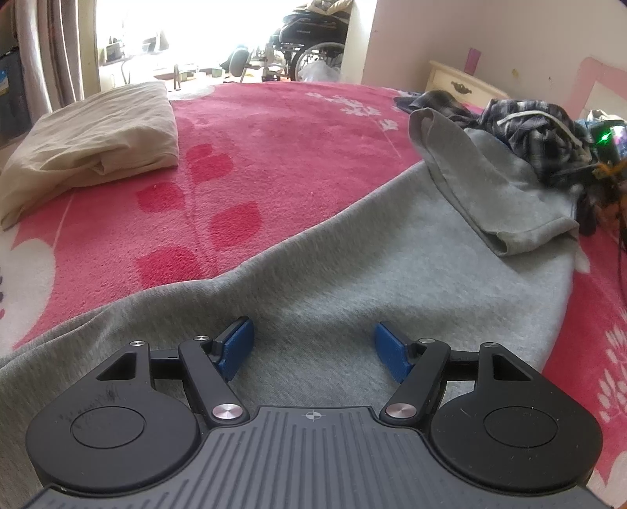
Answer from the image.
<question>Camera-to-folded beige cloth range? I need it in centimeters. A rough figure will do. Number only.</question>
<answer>23</answer>
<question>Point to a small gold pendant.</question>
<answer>Can't see any small gold pendant</answer>
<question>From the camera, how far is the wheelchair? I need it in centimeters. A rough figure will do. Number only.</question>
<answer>151</answer>
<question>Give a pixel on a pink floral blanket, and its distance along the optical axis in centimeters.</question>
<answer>column 274, row 129, 35 cm</answer>
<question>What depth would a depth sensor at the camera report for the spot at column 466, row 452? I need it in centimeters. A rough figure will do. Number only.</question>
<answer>4</answer>
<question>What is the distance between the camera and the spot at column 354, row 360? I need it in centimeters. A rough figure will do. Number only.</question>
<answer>14</answer>
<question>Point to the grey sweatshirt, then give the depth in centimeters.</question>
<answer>column 352, row 266, 18 cm</answer>
